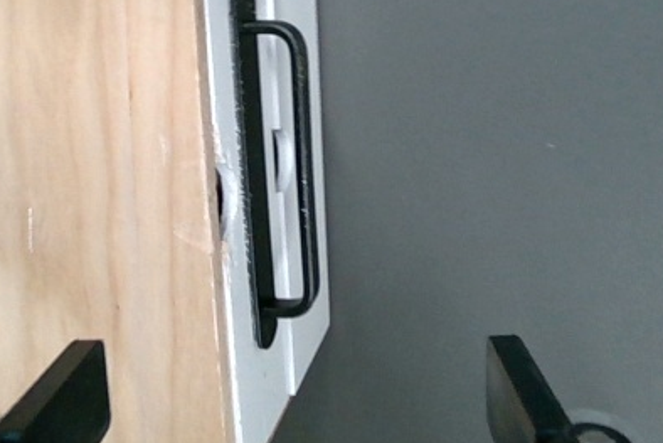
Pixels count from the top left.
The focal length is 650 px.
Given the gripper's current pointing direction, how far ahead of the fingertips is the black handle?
202 mm
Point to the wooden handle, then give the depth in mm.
no wooden handle in view
